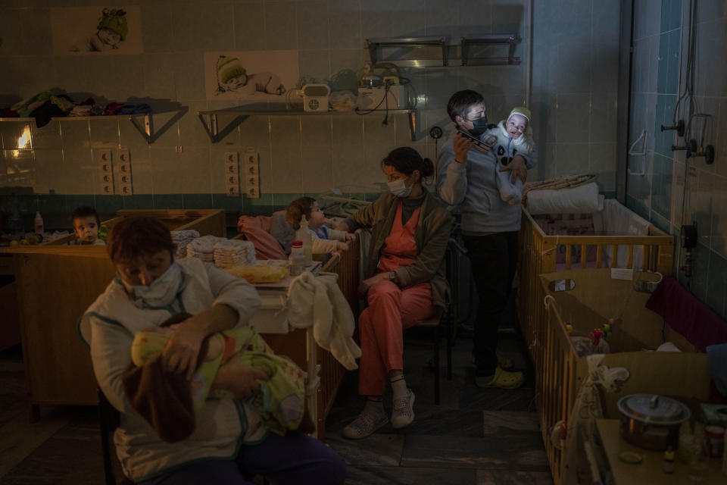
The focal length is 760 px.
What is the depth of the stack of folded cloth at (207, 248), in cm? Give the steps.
Edges: (190, 242), (225, 241)
True size: about 14.7 cm
Size in the image = sqrt((225 - 190)^2 + (242 - 241)^2) = 35 px
Distance from the camera = focal length * true size / size in the image = 760 * 14.7 / 35 = 319.2 cm
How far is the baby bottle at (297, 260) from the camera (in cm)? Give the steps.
Edges: (295, 240), (299, 274)
True size: about 14.0 cm
Size in the image = sqrt((299 - 295)^2 + (274 - 240)^2) = 34 px
Distance from the camera = focal length * true size / size in the image = 760 * 14.0 / 34 = 312.9 cm
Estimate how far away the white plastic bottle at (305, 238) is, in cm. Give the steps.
Edges: (300, 221), (309, 265)
True size: about 19.3 cm
Size in the image = sqrt((309 - 300)^2 + (265 - 221)^2) = 45 px
Distance from the camera = focal length * true size / size in the image = 760 * 19.3 / 45 = 326.0 cm
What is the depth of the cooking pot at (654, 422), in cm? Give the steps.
Edges: (619, 417), (690, 417)
True size: about 19.4 cm
Size in the image = 690 - 619 = 71 px
Distance from the camera = focal length * true size / size in the image = 760 * 19.4 / 71 = 207.7 cm
